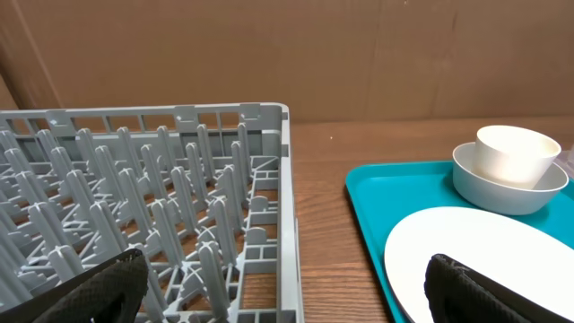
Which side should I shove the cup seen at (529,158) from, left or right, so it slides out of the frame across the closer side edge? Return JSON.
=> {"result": "left"}
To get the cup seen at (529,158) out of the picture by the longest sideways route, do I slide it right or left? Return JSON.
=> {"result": "left"}
